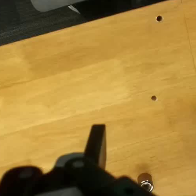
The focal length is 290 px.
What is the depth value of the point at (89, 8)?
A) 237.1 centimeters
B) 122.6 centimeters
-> B
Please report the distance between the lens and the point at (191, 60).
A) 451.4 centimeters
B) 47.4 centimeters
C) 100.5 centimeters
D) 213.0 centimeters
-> B
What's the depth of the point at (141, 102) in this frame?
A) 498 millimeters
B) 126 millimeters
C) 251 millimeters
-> A
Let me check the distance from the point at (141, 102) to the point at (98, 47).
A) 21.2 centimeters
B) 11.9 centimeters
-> B
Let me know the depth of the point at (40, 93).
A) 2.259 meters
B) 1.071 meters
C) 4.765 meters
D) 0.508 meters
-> D
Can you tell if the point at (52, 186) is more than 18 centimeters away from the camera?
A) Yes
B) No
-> B
